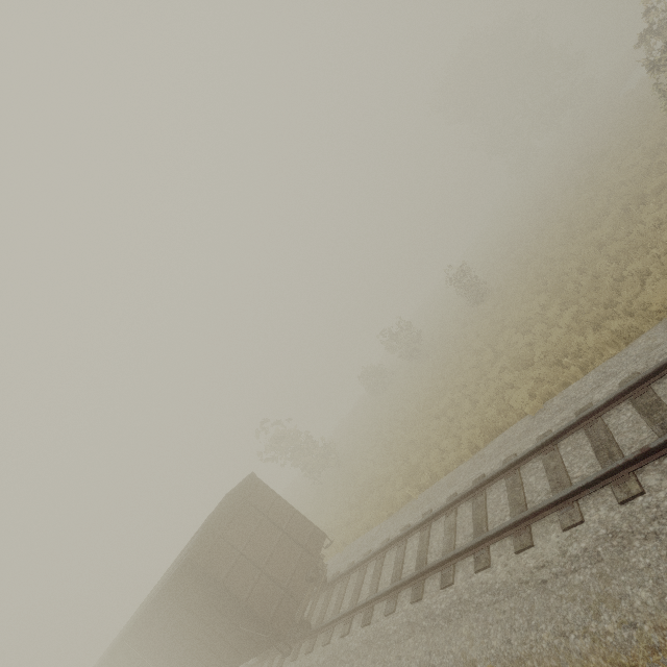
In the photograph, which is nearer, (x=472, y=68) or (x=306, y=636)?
(x=306, y=636)

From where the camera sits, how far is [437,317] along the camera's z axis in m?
32.0

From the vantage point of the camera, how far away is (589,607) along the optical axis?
480cm

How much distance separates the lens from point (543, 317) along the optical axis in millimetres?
12992

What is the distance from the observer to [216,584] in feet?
32.0

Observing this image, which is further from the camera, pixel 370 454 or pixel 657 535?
pixel 370 454

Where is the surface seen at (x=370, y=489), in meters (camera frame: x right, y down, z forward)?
(1.83, 7.70, 16.48)

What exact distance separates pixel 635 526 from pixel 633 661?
1.61m

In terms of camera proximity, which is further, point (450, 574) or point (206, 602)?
point (206, 602)

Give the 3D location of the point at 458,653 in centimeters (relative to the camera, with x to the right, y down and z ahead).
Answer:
(228, 586, 609)

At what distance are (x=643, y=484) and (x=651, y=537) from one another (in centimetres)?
77

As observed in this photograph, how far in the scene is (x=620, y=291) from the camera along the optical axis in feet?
33.3

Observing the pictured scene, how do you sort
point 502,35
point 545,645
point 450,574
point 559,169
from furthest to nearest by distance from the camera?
1. point 502,35
2. point 559,169
3. point 450,574
4. point 545,645

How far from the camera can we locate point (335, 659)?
905 cm

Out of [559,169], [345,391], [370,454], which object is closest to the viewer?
[370,454]

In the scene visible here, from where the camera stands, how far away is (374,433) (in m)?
22.4

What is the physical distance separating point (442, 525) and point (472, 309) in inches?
680

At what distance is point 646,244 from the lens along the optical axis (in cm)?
1009
